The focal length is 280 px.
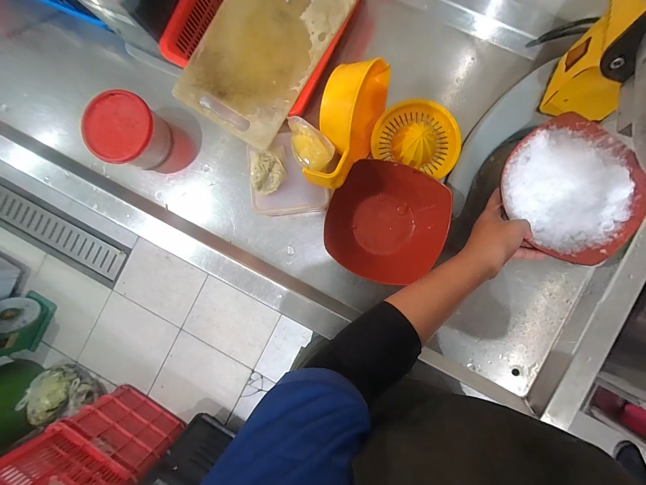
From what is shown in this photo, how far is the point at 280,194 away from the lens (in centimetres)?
42.7

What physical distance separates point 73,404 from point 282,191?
6.812ft

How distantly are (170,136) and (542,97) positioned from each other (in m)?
0.59

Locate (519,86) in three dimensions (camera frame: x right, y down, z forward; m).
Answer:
(0.295, -0.233, 0.420)

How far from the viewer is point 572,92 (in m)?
0.38

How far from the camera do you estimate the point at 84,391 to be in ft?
5.37

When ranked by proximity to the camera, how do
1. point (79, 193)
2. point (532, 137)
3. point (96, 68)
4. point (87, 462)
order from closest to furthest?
point (532, 137) < point (79, 193) < point (96, 68) < point (87, 462)

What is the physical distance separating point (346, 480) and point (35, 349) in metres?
2.62

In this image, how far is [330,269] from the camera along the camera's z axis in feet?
1.55

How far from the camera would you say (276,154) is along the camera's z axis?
41.4 centimetres

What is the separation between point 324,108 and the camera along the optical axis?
372mm

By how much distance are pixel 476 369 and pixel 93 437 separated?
1.66m

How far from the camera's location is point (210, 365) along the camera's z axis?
151.1 centimetres

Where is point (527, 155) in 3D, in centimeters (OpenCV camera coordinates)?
(26.9, -11.5, 37.0)

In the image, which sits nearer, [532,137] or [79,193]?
[532,137]

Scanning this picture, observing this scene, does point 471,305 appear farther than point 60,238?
No

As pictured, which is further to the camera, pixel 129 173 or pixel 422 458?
pixel 129 173

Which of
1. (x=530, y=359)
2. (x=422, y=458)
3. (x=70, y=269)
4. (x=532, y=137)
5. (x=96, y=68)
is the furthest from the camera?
(x=70, y=269)

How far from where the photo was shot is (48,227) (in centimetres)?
165.5

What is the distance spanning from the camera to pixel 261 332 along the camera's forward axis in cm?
142.7

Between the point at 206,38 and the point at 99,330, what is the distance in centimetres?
199.5

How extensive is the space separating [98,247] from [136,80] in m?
1.54

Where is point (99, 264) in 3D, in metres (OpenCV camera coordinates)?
(-1.295, 0.128, 1.627)
